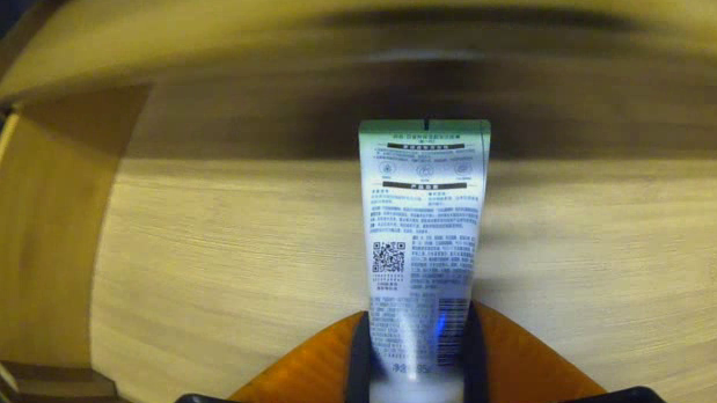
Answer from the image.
point x=163, y=41 vs point x=542, y=262, which is further away Answer: point x=542, y=262
What is the depth value of point x=536, y=45 in inches? Answer: 3.7 inches
What distance separates point x=542, y=262 from point x=536, y=45 in inches? Answer: 4.9 inches
If I'm looking through this camera, how far away is point x=488, y=39 in inches? Answer: 3.8 inches
